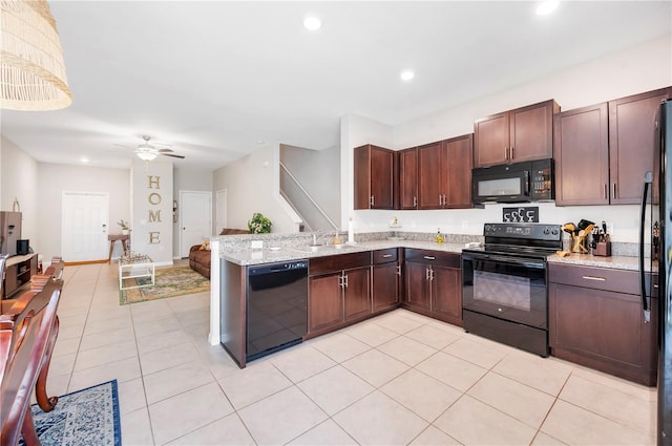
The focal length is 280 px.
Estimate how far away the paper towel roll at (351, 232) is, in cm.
379.0
